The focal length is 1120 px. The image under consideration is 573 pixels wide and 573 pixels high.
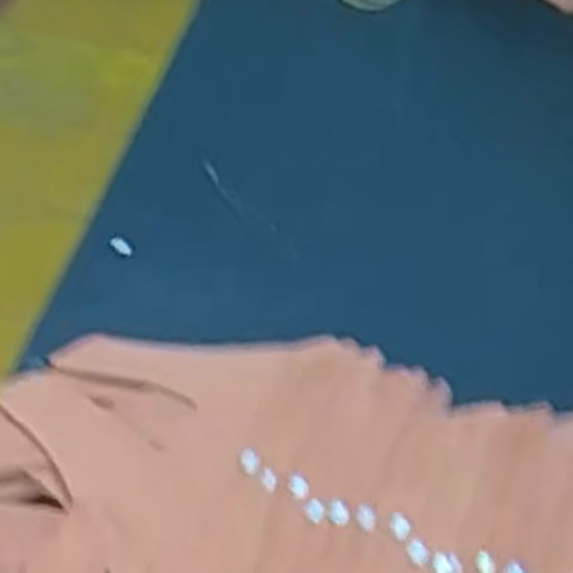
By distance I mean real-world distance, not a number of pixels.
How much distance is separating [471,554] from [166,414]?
0.522 feet

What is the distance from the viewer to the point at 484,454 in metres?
0.53

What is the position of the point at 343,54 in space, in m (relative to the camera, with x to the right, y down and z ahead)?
(0.042, -0.170, 0.814)

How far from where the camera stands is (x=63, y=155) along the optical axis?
1689mm

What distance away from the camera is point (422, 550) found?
49.9 cm

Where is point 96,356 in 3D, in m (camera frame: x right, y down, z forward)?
(-0.099, 0.036, 0.599)

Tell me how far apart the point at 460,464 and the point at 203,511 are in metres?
0.12

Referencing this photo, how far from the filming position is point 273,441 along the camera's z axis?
0.52 m

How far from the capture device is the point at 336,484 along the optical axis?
51.1cm

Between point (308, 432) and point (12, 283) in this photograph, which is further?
point (12, 283)

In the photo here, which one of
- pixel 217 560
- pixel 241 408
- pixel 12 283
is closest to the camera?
pixel 217 560

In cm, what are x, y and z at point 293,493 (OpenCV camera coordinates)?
(0.4, 9.2, 50.5)

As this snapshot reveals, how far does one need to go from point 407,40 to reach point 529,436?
1.270 ft

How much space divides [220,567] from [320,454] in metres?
0.07

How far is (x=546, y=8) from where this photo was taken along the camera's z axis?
2.793ft

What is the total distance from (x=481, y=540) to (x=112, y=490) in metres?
0.17

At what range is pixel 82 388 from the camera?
0.58 metres

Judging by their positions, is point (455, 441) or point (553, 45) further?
point (553, 45)

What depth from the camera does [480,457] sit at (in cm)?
52.7

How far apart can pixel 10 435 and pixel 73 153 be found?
117.4 cm

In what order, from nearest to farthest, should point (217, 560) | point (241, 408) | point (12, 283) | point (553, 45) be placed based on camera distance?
point (217, 560)
point (241, 408)
point (553, 45)
point (12, 283)

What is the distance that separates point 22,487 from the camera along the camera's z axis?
545 mm
